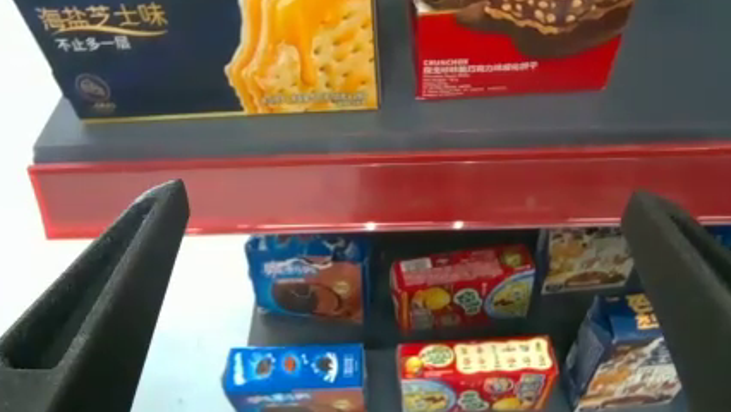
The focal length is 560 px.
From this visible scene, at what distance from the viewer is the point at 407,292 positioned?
557 mm

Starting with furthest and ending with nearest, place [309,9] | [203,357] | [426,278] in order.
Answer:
[203,357]
[426,278]
[309,9]

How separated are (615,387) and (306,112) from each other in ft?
1.303

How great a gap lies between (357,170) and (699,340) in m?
0.191

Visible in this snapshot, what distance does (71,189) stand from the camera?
291mm

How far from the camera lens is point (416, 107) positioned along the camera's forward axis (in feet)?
0.939

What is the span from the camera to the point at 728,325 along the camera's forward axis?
9.1 centimetres

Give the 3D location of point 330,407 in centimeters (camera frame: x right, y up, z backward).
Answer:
(-3.4, -19.0, -53.5)

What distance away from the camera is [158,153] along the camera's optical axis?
0.284 metres

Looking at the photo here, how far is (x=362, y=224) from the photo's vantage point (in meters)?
0.288

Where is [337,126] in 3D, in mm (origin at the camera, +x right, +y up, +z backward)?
(-14, 38, -281)

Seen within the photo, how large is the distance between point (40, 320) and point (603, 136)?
0.251 meters

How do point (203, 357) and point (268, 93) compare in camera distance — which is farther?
point (203, 357)

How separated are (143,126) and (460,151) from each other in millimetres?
158

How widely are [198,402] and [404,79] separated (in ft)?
3.087

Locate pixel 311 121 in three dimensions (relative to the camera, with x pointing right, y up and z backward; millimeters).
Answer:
(-27, 41, -284)

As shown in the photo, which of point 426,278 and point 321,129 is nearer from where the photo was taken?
point 321,129

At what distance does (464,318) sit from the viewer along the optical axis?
1.932ft

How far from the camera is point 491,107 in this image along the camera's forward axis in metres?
0.284

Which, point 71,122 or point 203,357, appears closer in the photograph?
point 71,122

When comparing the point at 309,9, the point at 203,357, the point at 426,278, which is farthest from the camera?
the point at 203,357

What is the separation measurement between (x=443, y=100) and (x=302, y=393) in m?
0.337

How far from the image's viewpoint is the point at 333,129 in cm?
28.0
